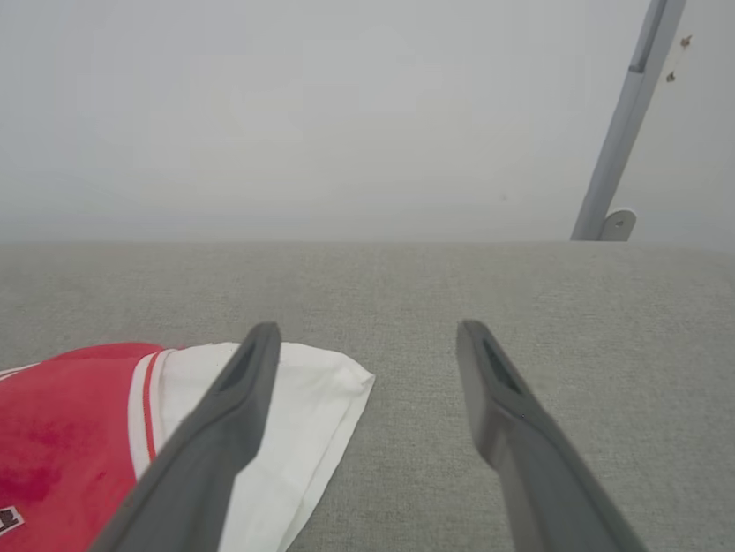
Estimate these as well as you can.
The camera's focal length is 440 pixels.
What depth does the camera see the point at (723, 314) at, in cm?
about 34.2 centimeters
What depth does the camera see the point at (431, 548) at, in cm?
about 22.5 centimeters
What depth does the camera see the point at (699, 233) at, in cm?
about 67.2 centimeters
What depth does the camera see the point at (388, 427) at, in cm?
about 26.9 centimeters
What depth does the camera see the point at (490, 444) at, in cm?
about 8.4 centimeters
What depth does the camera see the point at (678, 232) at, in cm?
about 66.9 centimeters
